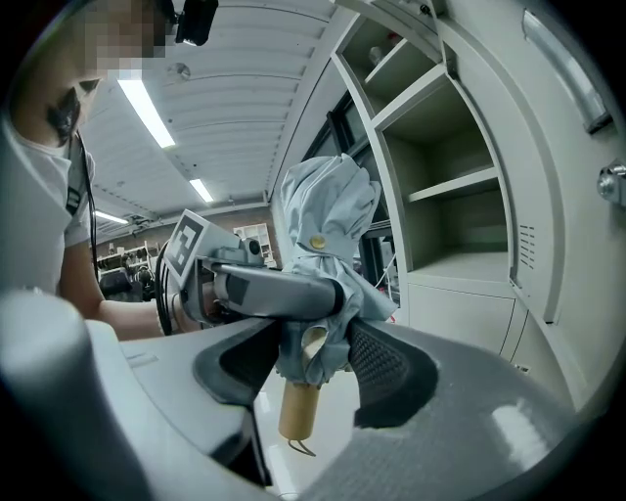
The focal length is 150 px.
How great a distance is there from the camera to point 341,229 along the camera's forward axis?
0.107m

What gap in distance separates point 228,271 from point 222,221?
483.2cm

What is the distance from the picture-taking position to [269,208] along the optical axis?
444.7 centimetres

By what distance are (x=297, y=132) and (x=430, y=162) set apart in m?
2.050

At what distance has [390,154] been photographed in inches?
15.23

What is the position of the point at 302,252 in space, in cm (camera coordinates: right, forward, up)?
(-0.7, 10.4, -0.5)

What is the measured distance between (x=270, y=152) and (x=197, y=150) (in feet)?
4.370

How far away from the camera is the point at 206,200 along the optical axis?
3112 mm

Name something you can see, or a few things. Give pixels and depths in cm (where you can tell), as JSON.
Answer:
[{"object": "handle", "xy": [299, 410]}, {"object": "round brass-coloured snap", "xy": [316, 241], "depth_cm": 10.4}]

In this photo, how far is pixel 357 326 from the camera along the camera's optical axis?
0.080m

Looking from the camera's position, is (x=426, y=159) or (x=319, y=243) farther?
(x=426, y=159)

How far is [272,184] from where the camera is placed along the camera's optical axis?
3659mm

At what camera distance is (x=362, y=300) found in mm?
97

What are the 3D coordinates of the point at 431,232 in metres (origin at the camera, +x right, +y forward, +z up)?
(0.435, 0.454, 0.049)

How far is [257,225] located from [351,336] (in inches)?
183.26

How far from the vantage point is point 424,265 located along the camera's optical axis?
1.235 feet

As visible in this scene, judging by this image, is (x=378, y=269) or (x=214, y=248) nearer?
(x=214, y=248)

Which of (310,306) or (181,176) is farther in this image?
(181,176)
